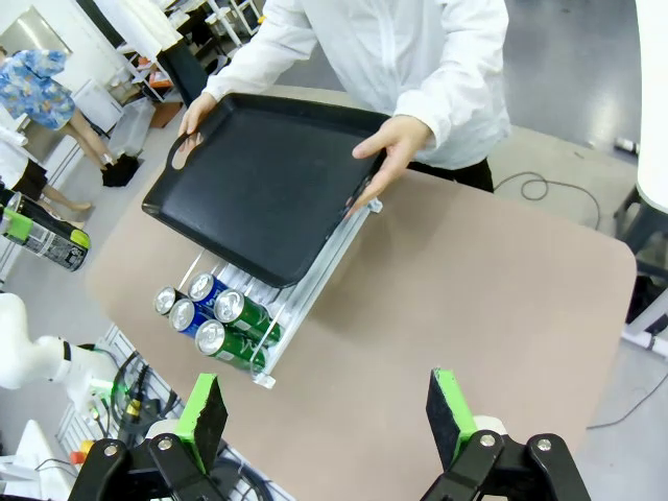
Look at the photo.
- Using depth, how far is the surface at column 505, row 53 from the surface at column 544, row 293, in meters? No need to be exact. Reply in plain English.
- distance from the surface at column 505, row 53 to the surface at column 544, row 293 is roughly 2.15 m
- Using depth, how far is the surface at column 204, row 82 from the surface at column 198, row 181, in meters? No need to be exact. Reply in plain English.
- distance from the surface at column 204, row 82 to the surface at column 198, row 181 is roughly 2.06 m
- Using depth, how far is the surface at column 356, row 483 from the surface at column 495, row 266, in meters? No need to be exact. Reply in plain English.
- distance from the surface at column 356, row 483 to the surface at column 495, row 266 is roughly 0.39 m
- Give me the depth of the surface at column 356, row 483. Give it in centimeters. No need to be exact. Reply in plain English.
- In camera coordinates, the surface at column 356, row 483 has a depth of 49 cm.
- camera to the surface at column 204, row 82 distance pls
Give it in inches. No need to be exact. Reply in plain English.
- In camera coordinates, the surface at column 204, row 82 has a depth of 90 in.
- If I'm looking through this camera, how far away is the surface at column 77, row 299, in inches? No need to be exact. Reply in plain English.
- Seen from the camera, the surface at column 77, row 299 lies at a depth of 92 in.
